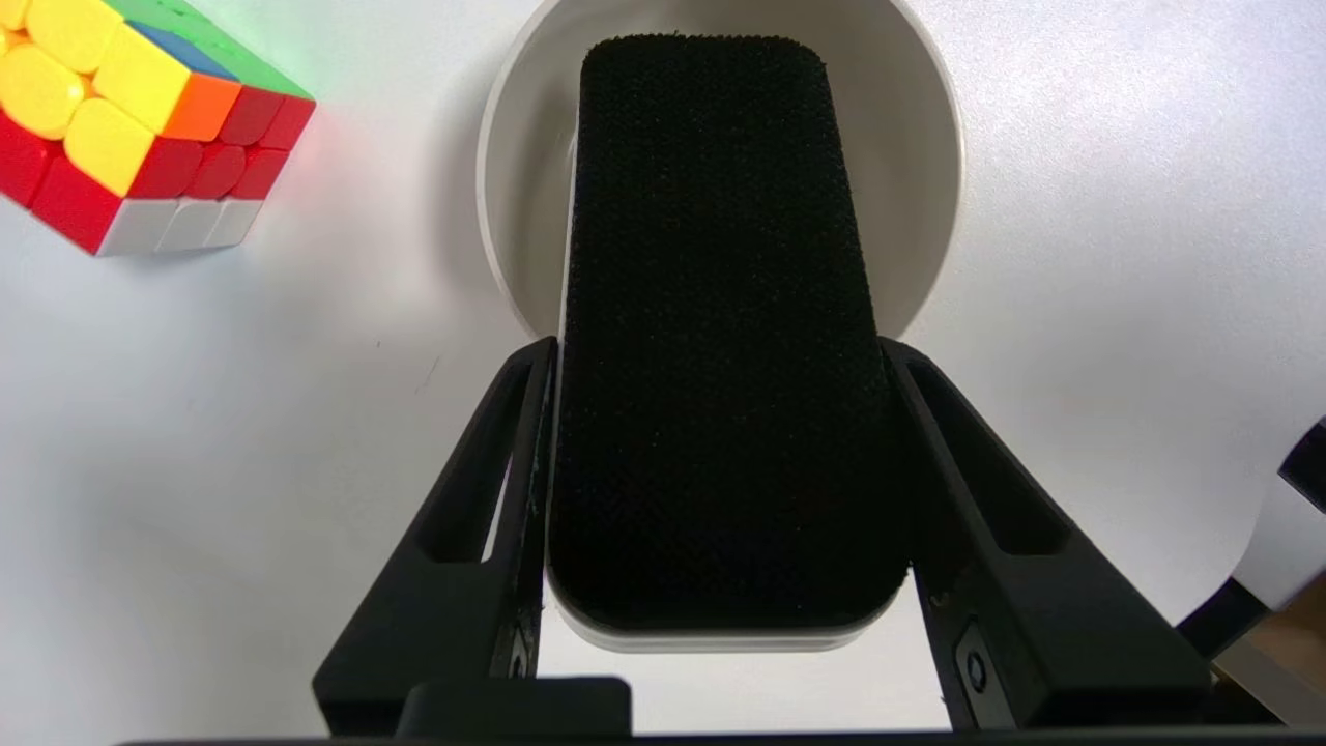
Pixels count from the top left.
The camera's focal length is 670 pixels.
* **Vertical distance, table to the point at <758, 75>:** 87 millimetres
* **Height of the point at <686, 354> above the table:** 124 millimetres
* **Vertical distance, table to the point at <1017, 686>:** 161 millimetres
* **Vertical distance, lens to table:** 220 millimetres
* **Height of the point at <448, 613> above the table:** 162 millimetres
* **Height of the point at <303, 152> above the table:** 0 millimetres
